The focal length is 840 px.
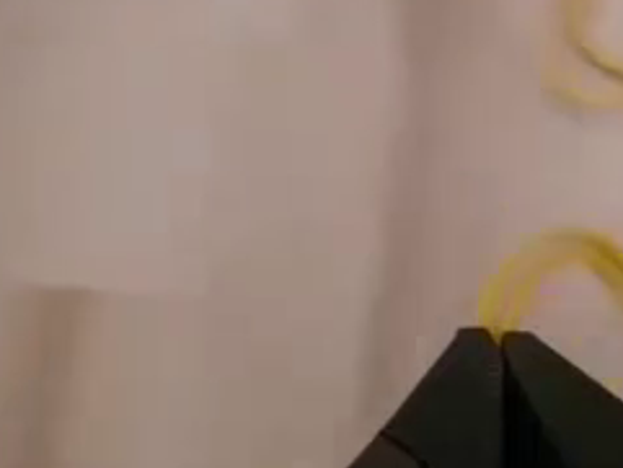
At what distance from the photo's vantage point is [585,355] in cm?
17.7

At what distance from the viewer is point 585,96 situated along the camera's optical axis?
185 millimetres

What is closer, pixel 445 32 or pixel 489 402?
pixel 489 402

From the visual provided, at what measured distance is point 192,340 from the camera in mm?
197

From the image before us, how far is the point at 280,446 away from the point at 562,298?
0.071m

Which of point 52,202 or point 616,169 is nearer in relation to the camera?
point 616,169

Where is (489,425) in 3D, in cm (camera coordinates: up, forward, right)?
(-1.8, 7.7, 1.7)

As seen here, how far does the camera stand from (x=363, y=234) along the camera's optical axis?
19.1 centimetres

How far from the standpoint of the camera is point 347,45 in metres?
0.198

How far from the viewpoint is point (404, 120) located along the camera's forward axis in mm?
193

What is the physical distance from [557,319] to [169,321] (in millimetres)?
88

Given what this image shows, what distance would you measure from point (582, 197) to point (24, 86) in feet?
0.449

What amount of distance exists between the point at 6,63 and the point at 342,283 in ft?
0.330

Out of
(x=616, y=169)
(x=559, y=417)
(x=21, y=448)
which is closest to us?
(x=559, y=417)

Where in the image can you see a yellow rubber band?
(611,285)

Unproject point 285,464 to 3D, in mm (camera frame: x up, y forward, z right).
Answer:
(-51, 188, -5)

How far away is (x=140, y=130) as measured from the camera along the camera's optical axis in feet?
0.678

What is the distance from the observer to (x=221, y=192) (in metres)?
0.200
